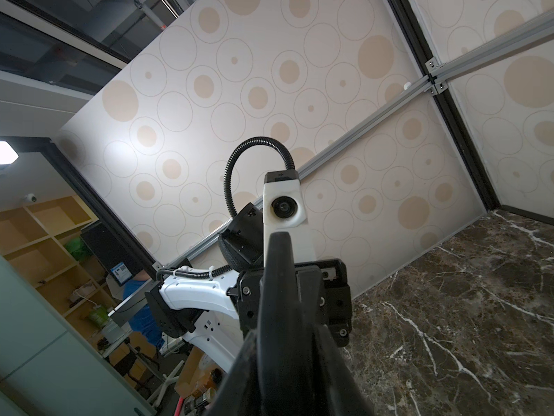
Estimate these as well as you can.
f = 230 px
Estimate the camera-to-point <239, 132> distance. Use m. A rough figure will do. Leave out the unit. 0.71
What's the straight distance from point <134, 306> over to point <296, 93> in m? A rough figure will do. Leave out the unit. 1.00
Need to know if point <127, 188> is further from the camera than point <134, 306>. nope
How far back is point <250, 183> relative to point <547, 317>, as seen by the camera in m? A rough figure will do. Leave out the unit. 0.35
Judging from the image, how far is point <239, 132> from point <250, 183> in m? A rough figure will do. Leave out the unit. 0.15
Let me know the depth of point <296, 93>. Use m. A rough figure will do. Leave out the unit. 0.68
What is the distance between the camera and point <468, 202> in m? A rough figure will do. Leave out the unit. 0.73
